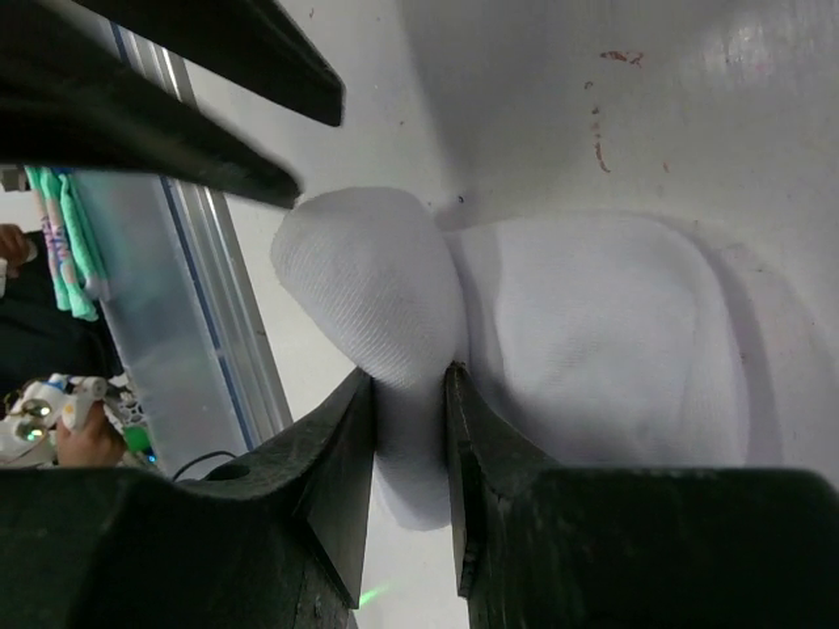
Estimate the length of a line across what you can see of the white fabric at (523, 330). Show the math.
True size ≈ 8.3 cm
Opposite edges: (358, 365), (721, 290)
Size in the image = √((721 - 358)² + (365 - 290)²) = 371 px
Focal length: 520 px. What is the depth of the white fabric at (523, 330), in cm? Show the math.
Distance from the camera = focal length × true size / size in the image = 520 × 8.3 / 371 = 11.6 cm
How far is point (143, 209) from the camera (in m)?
0.39
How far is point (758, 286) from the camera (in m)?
0.09
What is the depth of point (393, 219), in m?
0.13
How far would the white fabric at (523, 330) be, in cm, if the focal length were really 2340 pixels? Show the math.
Distance from the camera = focal length × true size / size in the image = 2340 × 8.3 / 371 = 52.4 cm
